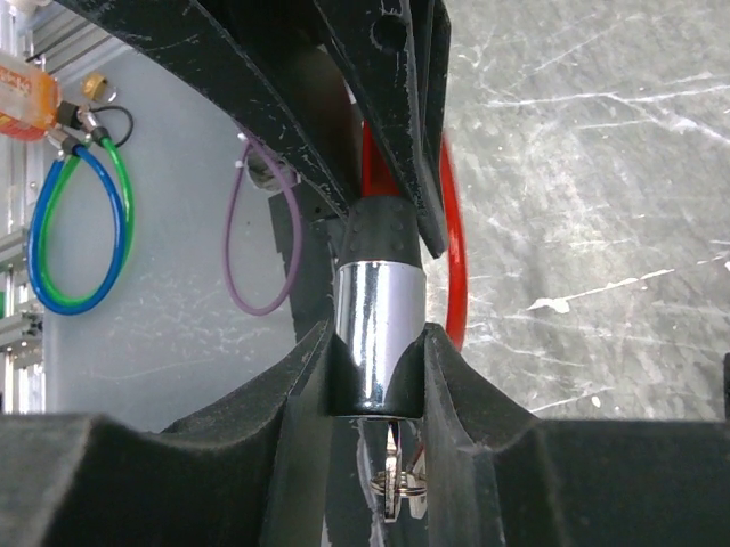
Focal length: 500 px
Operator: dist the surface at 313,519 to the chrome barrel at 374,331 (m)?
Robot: 0.044 m
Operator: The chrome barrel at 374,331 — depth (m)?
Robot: 0.124 m
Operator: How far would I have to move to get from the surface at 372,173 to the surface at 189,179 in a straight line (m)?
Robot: 0.515 m
